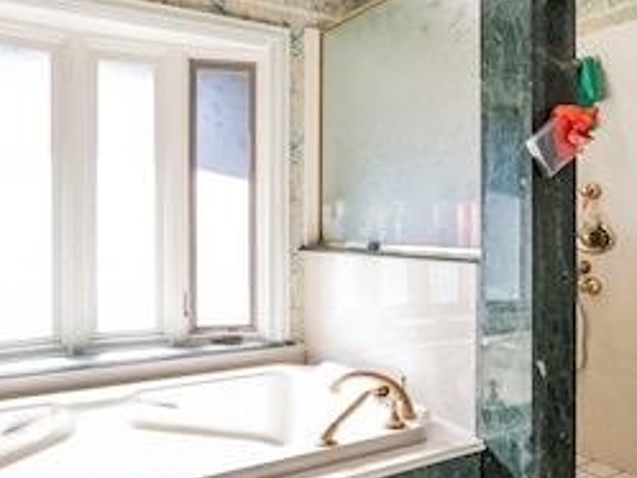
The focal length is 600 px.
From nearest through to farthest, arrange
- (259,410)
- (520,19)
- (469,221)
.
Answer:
(520,19)
(469,221)
(259,410)

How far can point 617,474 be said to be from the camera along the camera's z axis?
2756mm

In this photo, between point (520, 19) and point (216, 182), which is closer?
point (520, 19)

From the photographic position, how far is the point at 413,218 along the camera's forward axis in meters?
2.32

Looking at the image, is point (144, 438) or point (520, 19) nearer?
point (520, 19)

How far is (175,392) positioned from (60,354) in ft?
2.01

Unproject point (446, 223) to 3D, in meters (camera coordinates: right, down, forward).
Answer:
(0.47, -0.05, 2.15)

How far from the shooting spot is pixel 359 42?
2.65 metres

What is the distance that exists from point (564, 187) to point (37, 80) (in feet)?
7.32

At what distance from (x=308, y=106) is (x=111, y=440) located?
169cm

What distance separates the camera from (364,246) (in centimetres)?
257

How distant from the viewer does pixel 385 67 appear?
2.49 m

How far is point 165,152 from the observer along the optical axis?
288 centimetres

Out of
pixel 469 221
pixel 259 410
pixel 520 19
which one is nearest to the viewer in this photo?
pixel 520 19

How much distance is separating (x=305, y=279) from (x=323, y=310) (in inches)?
8.3

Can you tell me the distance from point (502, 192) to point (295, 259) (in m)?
1.33

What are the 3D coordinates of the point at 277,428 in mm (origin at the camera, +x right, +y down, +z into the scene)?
(-162, 804, 2558)

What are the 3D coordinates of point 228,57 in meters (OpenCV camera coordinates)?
(-0.42, -0.89, 2.95)

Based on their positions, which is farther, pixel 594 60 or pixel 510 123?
pixel 594 60

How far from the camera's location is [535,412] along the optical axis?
171 centimetres

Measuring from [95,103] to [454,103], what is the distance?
1630mm

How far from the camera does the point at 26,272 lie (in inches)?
104

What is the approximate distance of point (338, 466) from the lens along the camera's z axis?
1680mm
